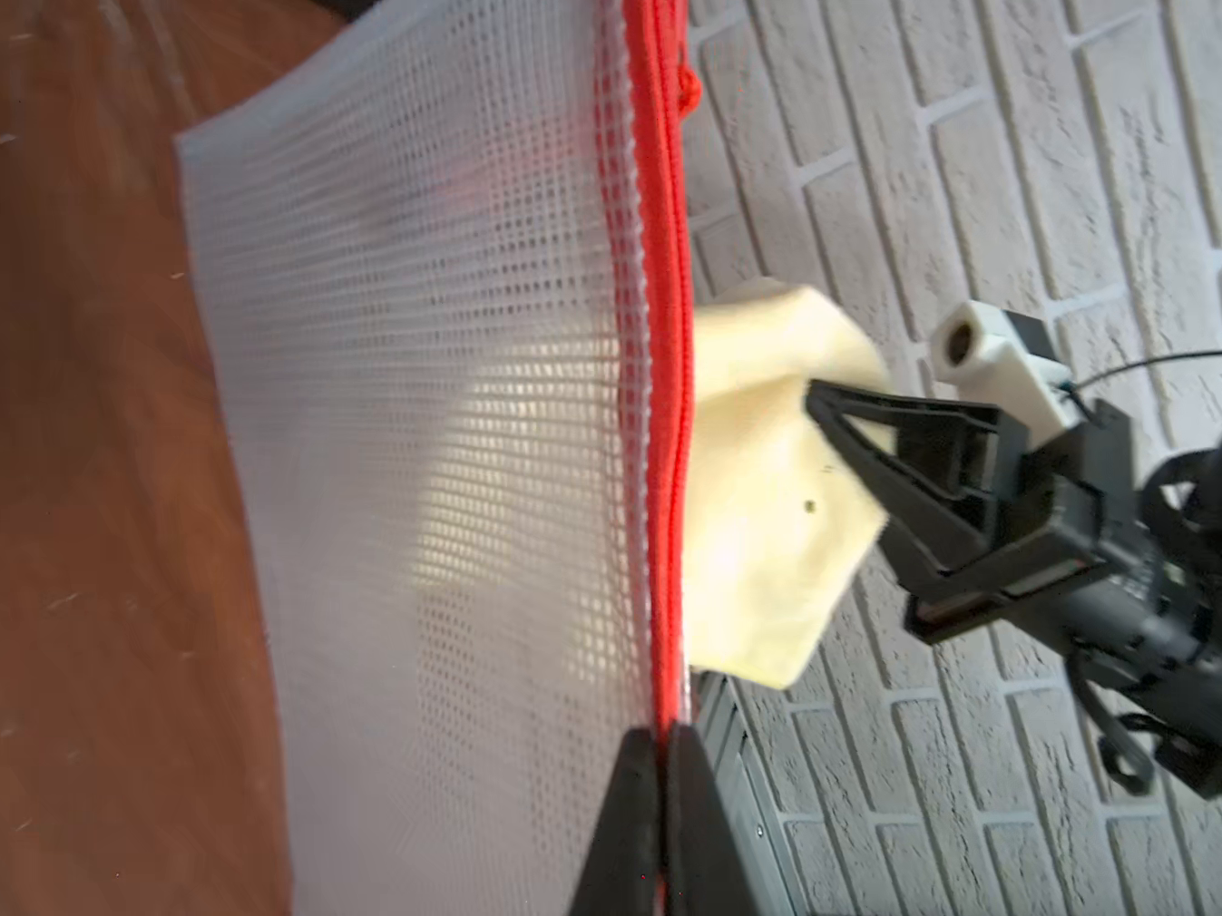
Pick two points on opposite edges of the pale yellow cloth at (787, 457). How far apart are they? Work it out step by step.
True size ≈ 15.2 cm
Edges: (775, 686), (797, 286)
Size in the image = sqrt((797 - 775)^2 + (686 - 286)^2) = 401 px
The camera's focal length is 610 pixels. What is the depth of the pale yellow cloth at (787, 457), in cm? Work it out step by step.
Depth = focal length * true size / size in the image = 610 * 15.2 / 401 = 23.1 cm
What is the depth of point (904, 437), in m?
0.250
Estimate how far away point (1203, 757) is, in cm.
23.0
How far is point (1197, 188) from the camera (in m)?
0.388
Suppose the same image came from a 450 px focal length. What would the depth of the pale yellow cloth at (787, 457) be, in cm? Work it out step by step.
Depth = focal length * true size / size in the image = 450 * 15.2 / 401 = 17.1 cm
